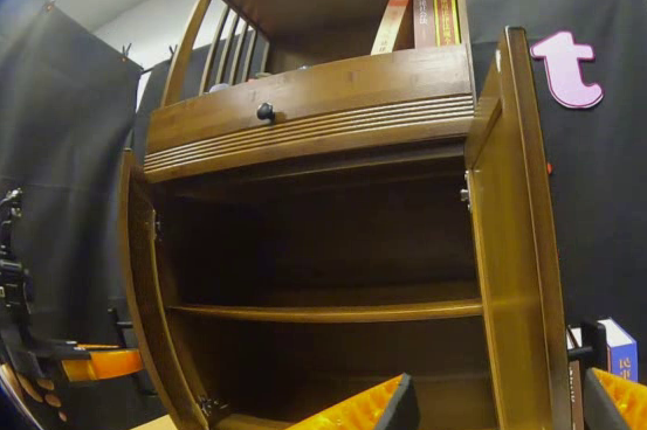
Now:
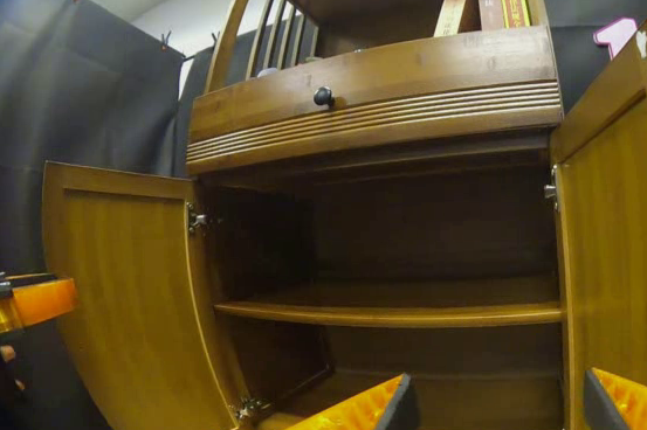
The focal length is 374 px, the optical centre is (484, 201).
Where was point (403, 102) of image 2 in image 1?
[337, 115]
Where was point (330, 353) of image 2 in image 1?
[279, 351]
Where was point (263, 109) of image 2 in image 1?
[213, 122]
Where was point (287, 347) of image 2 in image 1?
[241, 351]
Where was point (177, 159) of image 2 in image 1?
[135, 169]
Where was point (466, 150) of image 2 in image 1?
[390, 158]
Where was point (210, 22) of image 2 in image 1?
[168, 36]
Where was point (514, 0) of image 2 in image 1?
[446, 18]
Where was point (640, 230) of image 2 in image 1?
[510, 218]
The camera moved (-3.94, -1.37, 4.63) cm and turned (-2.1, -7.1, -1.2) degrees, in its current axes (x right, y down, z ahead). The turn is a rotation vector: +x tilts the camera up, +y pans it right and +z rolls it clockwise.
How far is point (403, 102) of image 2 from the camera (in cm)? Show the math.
Match in image 1: (337, 115)
Lens distortion: too large to triangulate
Depth by eye ≈ 42.5 cm
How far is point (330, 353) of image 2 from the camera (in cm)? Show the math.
Match in image 1: (279, 351)
Lens distortion: too large to triangulate
Depth by eye ≈ 82.8 cm
